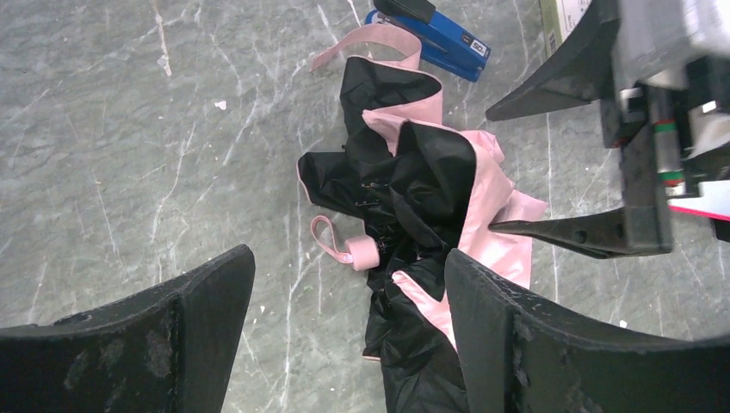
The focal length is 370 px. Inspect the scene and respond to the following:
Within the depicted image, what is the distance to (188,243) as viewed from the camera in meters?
0.367

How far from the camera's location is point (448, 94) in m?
0.443

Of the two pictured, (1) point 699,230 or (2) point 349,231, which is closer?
(2) point 349,231

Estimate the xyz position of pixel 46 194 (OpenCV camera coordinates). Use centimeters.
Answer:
(-31.1, -1.4, 35.9)

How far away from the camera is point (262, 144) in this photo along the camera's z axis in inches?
15.72

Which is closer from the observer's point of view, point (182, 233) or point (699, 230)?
point (182, 233)

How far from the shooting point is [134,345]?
2.99 inches

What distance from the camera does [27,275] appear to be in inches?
13.45

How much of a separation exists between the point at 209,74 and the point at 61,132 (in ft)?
0.519

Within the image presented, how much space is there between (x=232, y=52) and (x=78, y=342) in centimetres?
42.2

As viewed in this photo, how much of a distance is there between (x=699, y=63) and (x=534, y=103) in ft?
0.458

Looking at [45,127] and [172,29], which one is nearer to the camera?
[45,127]

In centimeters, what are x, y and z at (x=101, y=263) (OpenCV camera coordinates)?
(-25.2, 5.3, 35.2)

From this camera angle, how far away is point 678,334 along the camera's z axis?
0.412 m

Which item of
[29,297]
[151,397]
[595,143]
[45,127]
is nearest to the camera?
[151,397]

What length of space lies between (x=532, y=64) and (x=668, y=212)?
0.366m

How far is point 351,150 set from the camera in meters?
0.361

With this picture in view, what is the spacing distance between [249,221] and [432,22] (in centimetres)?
29.0

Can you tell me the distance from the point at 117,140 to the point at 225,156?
11.0 cm

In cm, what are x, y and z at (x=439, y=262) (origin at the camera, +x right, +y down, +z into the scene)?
(5.8, 4.2, 28.7)

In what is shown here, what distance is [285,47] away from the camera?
429mm

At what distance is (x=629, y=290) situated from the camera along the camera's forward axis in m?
0.417

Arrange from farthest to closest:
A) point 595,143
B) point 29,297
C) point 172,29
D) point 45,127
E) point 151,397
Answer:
point 595,143 → point 172,29 → point 45,127 → point 29,297 → point 151,397
